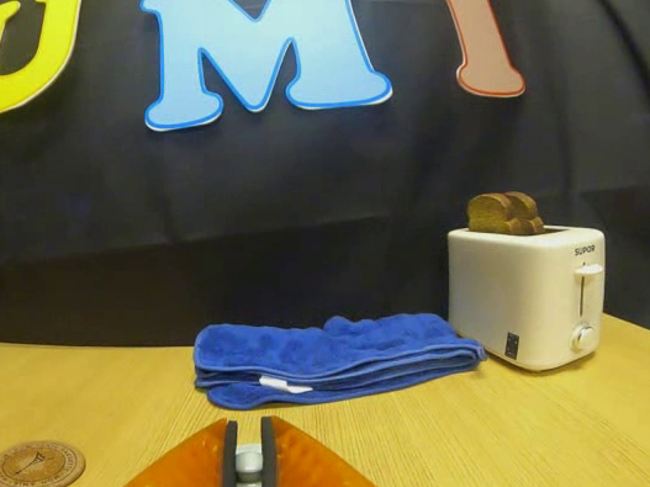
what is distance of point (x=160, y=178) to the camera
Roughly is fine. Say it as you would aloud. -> Five hundred seventy-seven millimetres
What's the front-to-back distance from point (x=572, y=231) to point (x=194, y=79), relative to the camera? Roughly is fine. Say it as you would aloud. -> One hundred forty-nine millimetres
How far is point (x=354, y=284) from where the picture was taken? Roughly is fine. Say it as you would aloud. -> Six hundred thirty-four millimetres
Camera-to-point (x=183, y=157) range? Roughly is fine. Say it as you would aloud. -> Five hundred eighty millimetres
